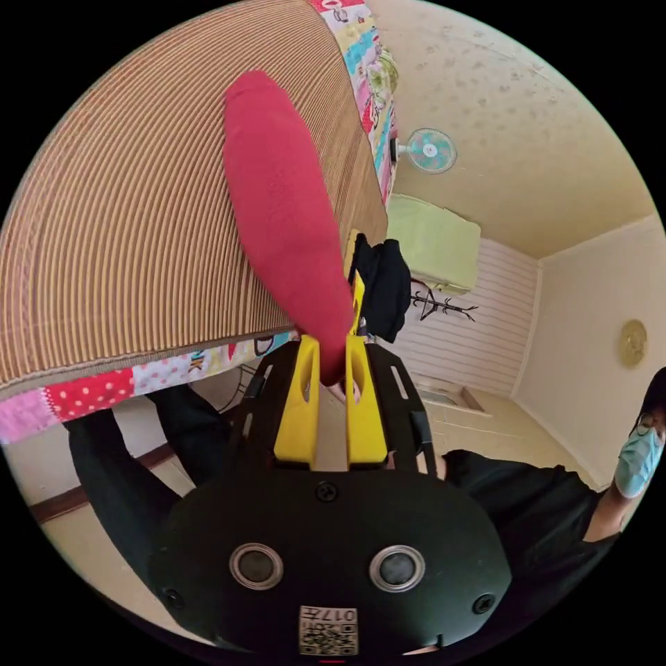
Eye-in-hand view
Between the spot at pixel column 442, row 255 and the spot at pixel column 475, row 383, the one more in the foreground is the spot at pixel column 442, row 255.
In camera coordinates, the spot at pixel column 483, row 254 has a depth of 210 centimetres.
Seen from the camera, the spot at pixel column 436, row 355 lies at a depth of 266 centimetres.
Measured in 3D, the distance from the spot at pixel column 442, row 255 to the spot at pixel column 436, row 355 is 141 centimetres.
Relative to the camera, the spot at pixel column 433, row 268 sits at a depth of 209 centimetres.
